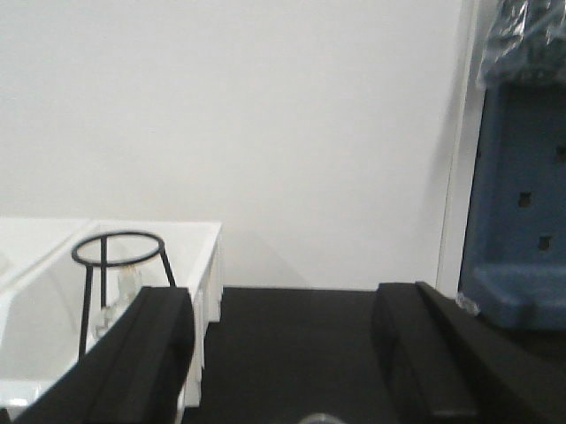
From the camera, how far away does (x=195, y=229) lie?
0.529m

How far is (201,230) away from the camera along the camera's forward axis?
0.529 metres

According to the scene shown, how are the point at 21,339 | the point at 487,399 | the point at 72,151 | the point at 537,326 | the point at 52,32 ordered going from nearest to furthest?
1. the point at 487,399
2. the point at 21,339
3. the point at 537,326
4. the point at 52,32
5. the point at 72,151

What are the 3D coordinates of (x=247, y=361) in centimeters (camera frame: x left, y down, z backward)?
(3.6, 17.0, -45.9)

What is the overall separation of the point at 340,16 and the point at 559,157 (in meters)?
0.317

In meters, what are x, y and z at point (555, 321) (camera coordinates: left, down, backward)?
(-0.310, 0.138, -0.499)

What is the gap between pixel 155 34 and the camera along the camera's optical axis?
53.7cm

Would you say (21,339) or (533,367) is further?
(21,339)

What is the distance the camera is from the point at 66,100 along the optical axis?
21.99 inches

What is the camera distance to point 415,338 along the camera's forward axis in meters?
0.091

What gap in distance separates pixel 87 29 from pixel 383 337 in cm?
55.9

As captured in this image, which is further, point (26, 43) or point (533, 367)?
point (26, 43)

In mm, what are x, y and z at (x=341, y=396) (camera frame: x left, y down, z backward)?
(-56, 185, -412)

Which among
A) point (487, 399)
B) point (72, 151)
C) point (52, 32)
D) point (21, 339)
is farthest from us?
point (72, 151)

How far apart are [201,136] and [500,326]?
42.9 centimetres

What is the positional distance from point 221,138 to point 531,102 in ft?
1.242

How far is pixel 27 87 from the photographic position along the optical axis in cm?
55.5

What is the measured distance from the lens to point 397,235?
602 millimetres

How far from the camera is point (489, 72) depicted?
458mm

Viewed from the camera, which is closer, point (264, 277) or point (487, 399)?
point (487, 399)

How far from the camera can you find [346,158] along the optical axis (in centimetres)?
57.5

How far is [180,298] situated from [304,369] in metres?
0.379

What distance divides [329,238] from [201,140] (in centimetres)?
21.9
